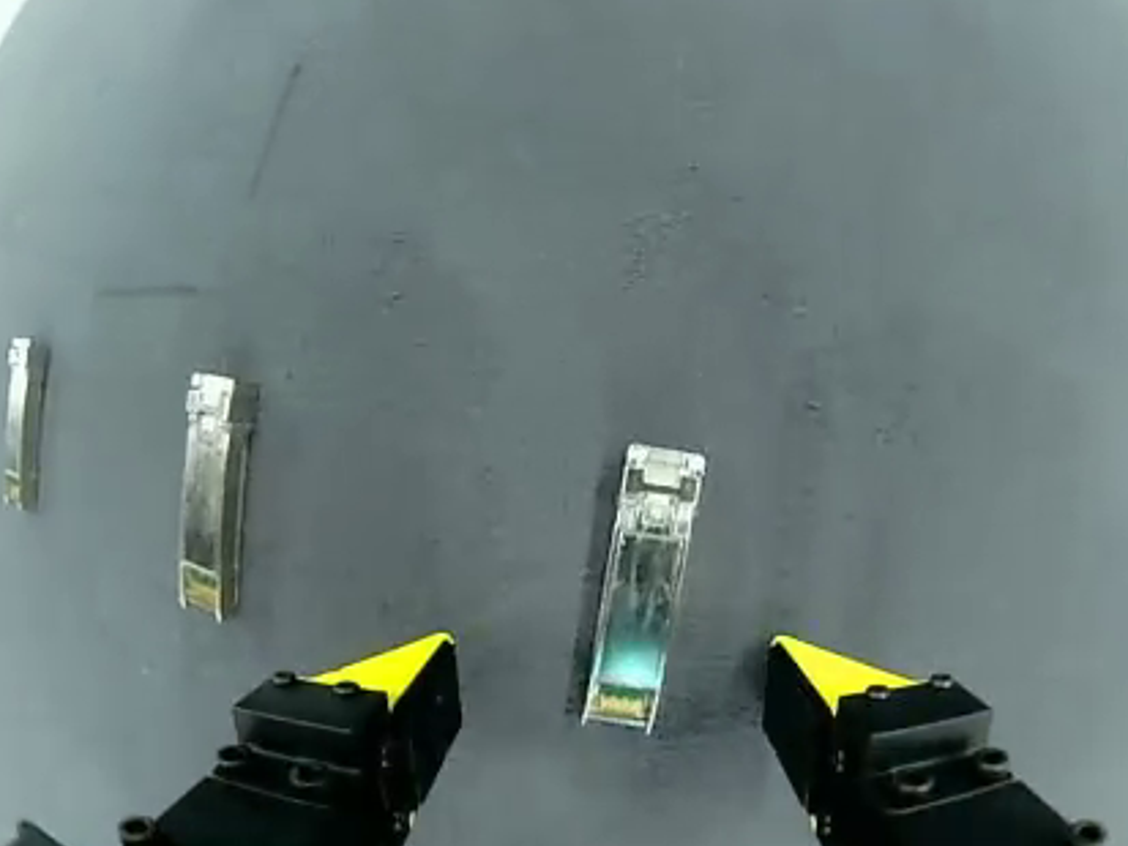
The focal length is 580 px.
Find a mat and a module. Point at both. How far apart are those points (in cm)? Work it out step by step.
Mat: at (897, 257), depth ≈ 11.5 cm
Module: at (645, 585), depth ≈ 11.1 cm
Gap across the image ≈ 8.9 cm
Depth gap = 11.5 − 11.1 = 0.4 cm
Distance = √(gap across the image² + depth gap²) = √(8.9² + 0.4²) = 8.9 cm
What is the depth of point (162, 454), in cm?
11.3
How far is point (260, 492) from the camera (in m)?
0.11
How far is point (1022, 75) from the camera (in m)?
0.12
